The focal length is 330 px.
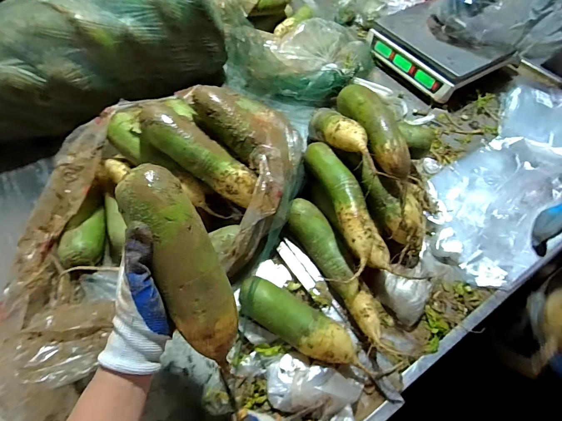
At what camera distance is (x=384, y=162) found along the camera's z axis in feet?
1.948

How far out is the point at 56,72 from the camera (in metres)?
0.669

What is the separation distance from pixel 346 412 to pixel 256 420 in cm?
14.5

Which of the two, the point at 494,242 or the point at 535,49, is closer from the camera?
the point at 494,242

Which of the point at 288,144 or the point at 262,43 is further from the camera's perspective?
the point at 262,43

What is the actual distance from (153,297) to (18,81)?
626 mm

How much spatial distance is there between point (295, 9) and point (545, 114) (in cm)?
81.8

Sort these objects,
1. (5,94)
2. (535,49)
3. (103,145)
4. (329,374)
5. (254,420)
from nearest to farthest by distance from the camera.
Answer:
(254,420) → (329,374) → (103,145) → (5,94) → (535,49)

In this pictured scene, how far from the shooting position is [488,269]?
2.051 feet

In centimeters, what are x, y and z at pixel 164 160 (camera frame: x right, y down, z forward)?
(-20.6, -8.8, 58.3)

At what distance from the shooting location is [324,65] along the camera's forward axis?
0.886 meters

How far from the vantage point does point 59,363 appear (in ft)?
1.542

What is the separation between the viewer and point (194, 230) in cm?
34.4

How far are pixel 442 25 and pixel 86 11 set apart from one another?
92.8cm

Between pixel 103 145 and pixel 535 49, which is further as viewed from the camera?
pixel 535 49

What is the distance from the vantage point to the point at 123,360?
31.9 cm

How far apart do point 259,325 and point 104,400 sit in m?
0.260

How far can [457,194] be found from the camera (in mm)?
713

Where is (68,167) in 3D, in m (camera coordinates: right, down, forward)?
(-0.396, -0.081, 0.615)

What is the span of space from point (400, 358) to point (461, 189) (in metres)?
0.387

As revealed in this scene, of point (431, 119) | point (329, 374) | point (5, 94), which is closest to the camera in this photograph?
point (329, 374)

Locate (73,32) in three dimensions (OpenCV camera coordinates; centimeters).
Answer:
(-42.4, -36.5, 67.5)

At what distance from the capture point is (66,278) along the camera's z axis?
1.905 ft
